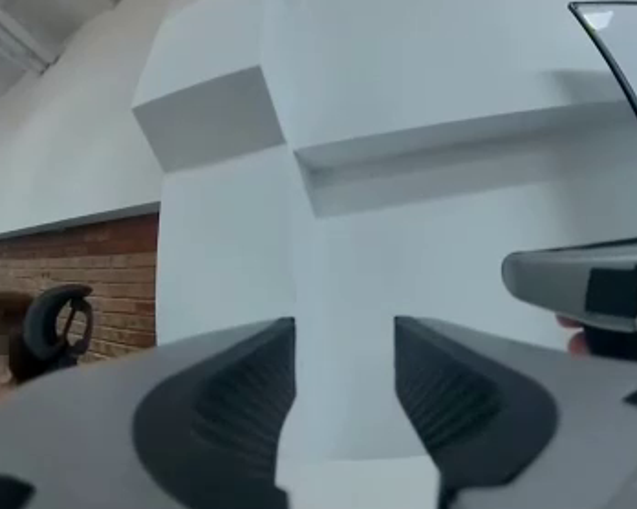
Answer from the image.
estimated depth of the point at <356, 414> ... 71.9 cm.
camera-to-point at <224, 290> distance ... 65.2 cm.
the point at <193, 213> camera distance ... 70.7 cm.
